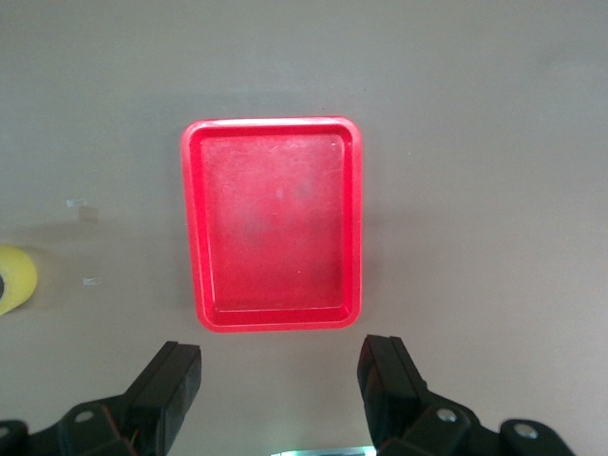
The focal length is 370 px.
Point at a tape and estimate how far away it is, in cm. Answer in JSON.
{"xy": [14, 278], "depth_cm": 55.5}
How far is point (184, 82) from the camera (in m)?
0.543
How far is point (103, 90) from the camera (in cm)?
54.3
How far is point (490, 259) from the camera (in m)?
0.612
